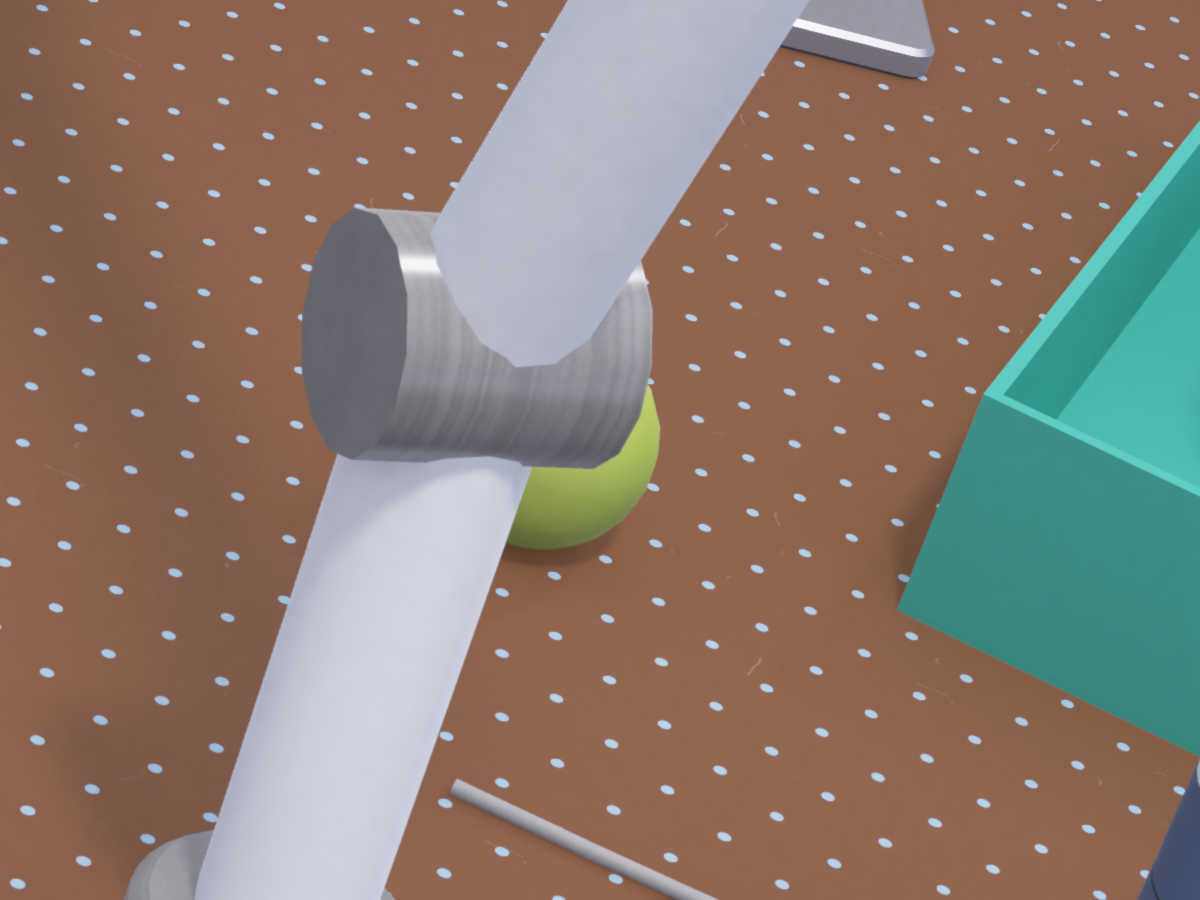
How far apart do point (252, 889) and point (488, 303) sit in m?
0.168

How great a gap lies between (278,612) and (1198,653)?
263 millimetres

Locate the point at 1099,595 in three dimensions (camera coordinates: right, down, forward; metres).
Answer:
(0.140, 0.041, 1.423)

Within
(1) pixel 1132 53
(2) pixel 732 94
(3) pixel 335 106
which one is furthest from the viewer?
(1) pixel 1132 53

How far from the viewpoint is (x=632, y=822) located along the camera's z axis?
1318 mm

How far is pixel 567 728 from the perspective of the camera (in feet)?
4.416

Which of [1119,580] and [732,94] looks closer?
[732,94]

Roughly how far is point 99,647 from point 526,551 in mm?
152

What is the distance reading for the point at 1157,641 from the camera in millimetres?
1422

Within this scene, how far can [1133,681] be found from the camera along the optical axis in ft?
4.691

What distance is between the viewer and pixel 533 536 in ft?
4.575

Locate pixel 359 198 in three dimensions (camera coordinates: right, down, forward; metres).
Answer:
(-0.074, -0.077, 1.559)

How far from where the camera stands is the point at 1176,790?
1.412 metres

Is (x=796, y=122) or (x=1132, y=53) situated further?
(x=1132, y=53)

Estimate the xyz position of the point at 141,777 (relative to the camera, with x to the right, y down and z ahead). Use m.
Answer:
(-0.115, 0.082, 1.269)

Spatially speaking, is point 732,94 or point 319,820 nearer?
point 732,94

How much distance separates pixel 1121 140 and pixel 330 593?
2.304ft

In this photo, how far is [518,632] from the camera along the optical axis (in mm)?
1378

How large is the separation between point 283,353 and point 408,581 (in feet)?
1.201

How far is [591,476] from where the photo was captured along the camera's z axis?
4.538 ft

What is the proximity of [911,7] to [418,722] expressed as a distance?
69.1cm

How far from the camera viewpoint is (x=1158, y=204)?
1564 mm

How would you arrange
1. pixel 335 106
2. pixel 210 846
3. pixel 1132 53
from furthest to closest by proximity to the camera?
pixel 1132 53, pixel 335 106, pixel 210 846
